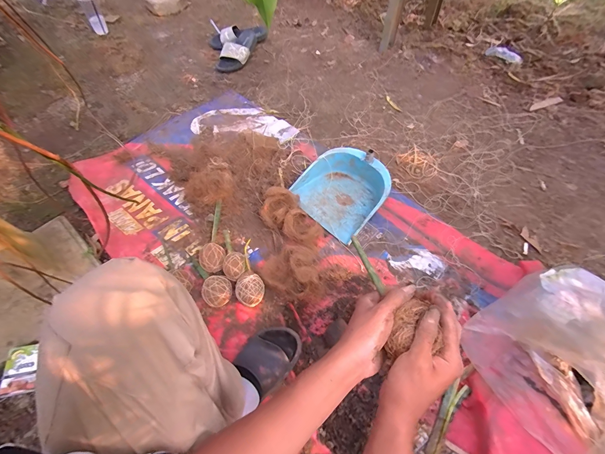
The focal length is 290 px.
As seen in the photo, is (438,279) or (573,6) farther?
(573,6)

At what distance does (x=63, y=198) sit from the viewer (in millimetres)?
905

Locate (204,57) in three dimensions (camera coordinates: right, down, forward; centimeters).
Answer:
(-48.1, -82.7, 140.0)

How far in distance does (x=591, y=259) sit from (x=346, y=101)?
0.949 meters

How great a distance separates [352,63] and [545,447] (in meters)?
1.454

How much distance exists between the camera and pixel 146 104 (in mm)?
1231

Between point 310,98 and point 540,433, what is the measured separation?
120.4 cm

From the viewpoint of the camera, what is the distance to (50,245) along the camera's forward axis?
835 millimetres

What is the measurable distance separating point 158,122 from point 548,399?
137.7 centimetres

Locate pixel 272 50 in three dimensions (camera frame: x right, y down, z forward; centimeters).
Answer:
(-14.8, -87.8, 142.7)

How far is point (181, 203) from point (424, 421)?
0.840 metres

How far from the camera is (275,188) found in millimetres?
797

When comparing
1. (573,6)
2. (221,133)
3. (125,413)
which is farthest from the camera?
(573,6)

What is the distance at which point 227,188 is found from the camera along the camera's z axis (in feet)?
2.795

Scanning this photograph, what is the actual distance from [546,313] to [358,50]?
1.372m

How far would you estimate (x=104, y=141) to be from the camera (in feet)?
3.435

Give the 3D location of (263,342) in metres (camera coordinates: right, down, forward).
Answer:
(-0.085, 0.251, 0.619)

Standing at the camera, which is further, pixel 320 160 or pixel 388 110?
pixel 388 110

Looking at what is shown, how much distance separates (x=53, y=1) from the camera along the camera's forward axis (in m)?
1.588

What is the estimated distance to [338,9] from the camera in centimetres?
166.1

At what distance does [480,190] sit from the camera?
900mm

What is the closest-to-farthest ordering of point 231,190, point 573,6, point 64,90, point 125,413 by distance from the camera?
point 125,413 → point 231,190 → point 64,90 → point 573,6

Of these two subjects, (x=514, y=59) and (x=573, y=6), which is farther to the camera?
(x=573, y=6)
